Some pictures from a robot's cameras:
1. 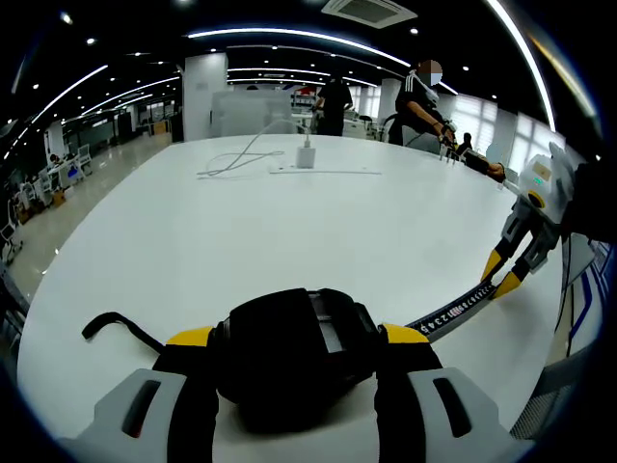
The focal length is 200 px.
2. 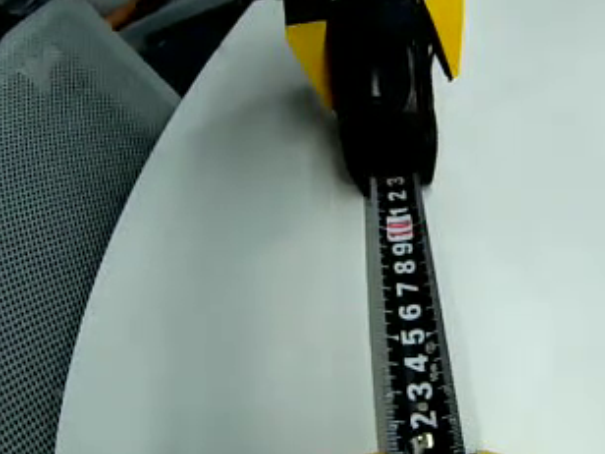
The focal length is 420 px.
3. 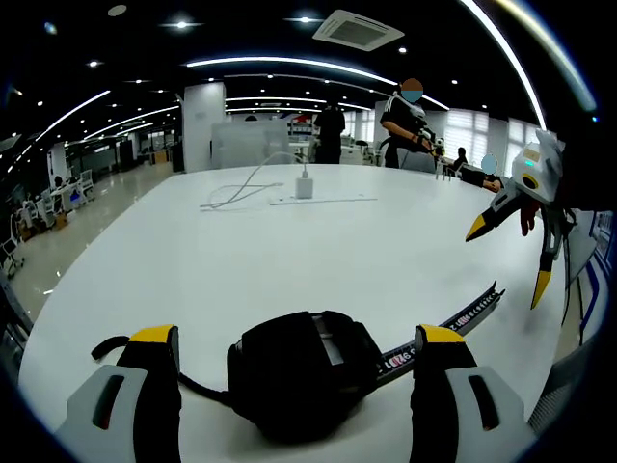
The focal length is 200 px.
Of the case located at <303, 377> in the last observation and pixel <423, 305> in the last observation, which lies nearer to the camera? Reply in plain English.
The case located at <303, 377> in the last observation, by the look of it.
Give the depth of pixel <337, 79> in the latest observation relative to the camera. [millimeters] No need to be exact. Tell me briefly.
I'd estimate 3894 mm.
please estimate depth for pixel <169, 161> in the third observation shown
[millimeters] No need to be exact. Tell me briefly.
Around 4084 mm.
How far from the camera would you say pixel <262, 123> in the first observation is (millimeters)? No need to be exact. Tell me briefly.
That's 991 mm.
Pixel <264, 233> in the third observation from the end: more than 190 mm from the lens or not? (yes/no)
Yes.
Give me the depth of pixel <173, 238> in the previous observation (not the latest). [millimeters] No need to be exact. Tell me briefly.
I'd estimate 227 mm.
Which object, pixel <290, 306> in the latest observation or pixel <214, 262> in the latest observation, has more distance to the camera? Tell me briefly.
Pixel <214, 262> in the latest observation, I'd say.
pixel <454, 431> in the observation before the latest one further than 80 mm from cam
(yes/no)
Yes.
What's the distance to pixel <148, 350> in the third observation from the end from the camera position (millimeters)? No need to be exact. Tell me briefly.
Looks like 110 mm.
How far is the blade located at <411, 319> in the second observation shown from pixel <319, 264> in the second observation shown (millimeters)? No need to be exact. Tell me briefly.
Estimated: 54 mm.
